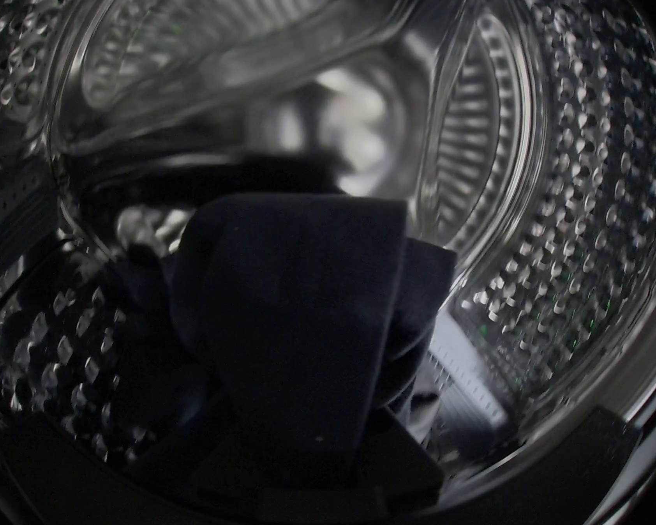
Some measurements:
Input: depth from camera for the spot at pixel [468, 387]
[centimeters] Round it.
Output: Approximately 16 cm.
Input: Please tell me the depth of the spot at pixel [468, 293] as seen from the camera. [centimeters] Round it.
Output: Approximately 25 cm.
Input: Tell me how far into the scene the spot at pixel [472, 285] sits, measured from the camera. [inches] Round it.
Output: Approximately 10 in.
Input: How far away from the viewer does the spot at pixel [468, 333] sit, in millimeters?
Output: Approximately 220 mm.
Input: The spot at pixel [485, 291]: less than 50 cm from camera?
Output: Yes.
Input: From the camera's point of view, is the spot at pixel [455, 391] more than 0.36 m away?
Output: No.
